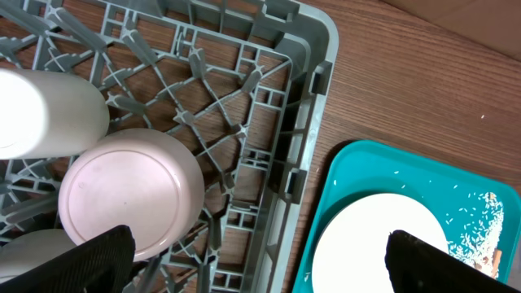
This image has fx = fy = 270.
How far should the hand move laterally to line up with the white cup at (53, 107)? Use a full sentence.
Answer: The left/right gap between the gripper fingers and the white cup at (53, 107) measures 137 millimetres to the left.
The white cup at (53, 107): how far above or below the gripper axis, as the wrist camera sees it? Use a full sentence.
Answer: On the wrist cam picture, the white cup at (53, 107) is away from where the fingers aim, vertically, by 20 millimetres up.
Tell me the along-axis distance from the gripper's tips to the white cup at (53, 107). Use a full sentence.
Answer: The gripper's remaining advance to be level with the white cup at (53, 107) is 97 millimetres.
